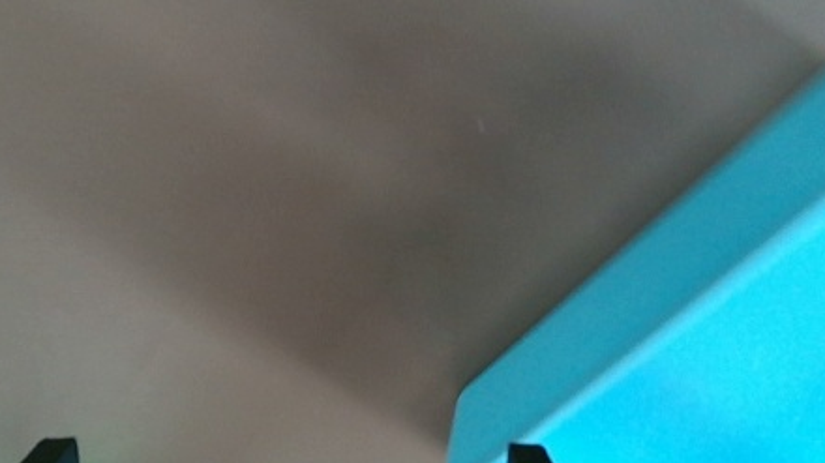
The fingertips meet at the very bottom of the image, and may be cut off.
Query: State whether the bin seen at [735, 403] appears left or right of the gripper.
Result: right
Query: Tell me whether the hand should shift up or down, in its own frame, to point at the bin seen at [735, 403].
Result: down
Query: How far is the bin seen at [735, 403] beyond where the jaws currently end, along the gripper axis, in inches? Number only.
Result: 11.0
